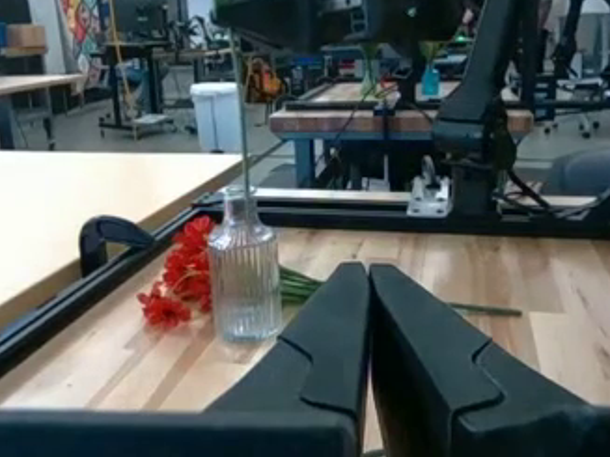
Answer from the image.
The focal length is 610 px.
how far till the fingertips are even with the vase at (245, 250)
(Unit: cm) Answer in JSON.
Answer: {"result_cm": 33.3}
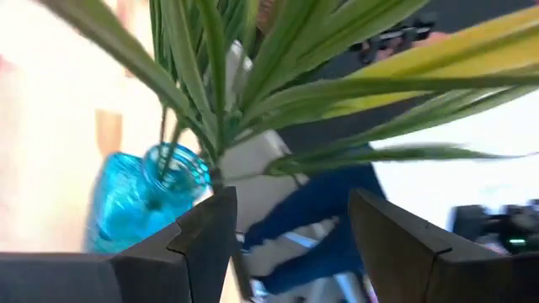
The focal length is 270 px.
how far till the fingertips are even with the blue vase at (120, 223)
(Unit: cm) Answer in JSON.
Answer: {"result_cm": 6.4}
